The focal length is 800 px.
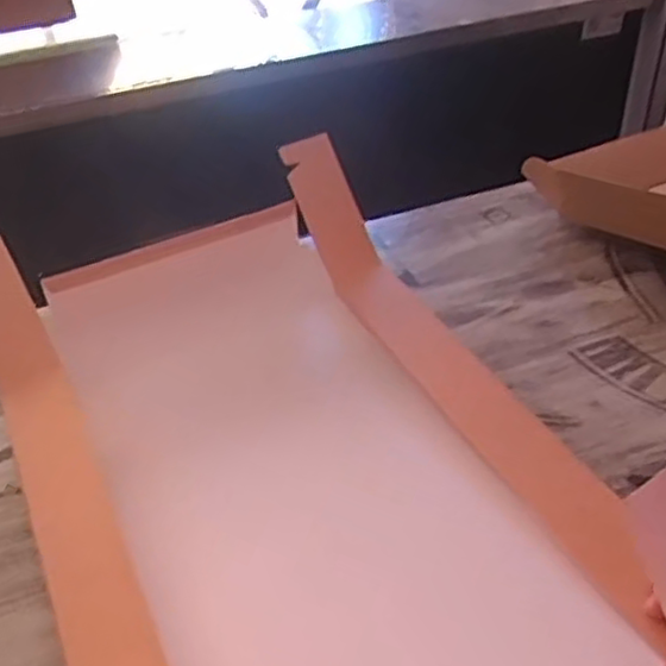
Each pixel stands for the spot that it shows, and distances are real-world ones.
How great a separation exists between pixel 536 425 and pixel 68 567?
14.88 inches

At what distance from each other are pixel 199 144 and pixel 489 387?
2.326ft

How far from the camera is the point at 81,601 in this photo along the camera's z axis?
543mm

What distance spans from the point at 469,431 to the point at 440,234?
290 millimetres

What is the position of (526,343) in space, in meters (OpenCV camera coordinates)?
(0.183, 0.009, 0.759)

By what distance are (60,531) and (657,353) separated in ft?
1.742

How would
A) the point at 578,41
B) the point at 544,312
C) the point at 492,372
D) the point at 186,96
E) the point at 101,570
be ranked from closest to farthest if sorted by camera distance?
the point at 101,570
the point at 492,372
the point at 544,312
the point at 186,96
the point at 578,41

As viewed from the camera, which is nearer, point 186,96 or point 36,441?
point 36,441

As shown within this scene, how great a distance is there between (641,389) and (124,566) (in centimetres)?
45.5

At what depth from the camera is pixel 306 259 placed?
78.8 cm

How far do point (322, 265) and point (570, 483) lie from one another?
31.9 centimetres

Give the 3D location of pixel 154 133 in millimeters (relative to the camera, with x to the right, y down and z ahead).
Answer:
(-275, -307, 1212)

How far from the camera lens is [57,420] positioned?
0.643m

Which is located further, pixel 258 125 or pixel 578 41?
pixel 578 41

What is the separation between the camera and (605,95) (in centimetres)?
146.0

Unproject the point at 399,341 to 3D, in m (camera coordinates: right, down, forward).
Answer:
(0.061, 0.008, 0.740)

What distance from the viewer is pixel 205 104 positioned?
3.774 feet

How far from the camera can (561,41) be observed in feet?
4.312

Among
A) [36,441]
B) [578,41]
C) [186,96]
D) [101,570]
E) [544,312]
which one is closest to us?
[101,570]

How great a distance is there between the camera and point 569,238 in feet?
2.909

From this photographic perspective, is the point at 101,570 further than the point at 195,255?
No

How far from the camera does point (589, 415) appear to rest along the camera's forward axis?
0.679 metres

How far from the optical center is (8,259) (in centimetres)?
72.3
